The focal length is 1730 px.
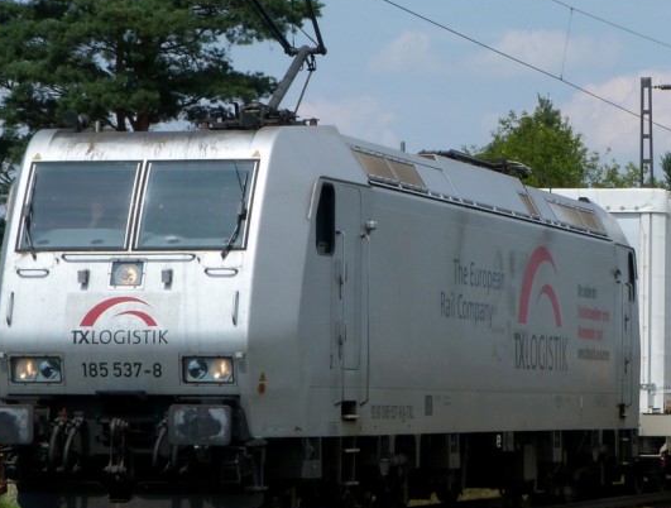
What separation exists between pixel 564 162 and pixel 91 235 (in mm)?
60889

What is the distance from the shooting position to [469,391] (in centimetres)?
1883

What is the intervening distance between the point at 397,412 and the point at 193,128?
3.56 metres

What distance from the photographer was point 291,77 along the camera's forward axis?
17.2 meters

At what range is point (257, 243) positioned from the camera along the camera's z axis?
48.8 ft

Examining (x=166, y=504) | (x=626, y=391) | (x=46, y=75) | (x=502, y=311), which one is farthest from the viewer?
(x=46, y=75)

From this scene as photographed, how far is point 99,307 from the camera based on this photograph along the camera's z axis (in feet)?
49.5

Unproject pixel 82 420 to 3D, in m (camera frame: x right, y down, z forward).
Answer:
(-2.14, 1.41, 15.01)

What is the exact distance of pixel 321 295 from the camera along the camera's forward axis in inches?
618

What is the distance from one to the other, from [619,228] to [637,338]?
1517 millimetres

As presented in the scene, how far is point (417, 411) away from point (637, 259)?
7.43 meters

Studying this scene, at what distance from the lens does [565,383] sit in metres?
21.3

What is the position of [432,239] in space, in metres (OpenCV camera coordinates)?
(1.01, -0.15, 17.98)

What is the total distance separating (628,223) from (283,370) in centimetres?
1059

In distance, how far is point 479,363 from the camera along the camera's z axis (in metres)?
19.0

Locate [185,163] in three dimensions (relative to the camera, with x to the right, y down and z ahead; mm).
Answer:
(-1320, -798, 15439)

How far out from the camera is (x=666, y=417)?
78.7 feet

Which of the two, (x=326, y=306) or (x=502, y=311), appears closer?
(x=326, y=306)

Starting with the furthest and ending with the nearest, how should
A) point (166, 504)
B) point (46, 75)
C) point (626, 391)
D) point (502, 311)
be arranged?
point (46, 75) → point (626, 391) → point (502, 311) → point (166, 504)

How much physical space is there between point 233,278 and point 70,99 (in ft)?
82.6

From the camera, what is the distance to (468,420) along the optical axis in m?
18.8

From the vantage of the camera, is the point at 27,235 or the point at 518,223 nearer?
the point at 27,235

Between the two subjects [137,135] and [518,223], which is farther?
[518,223]
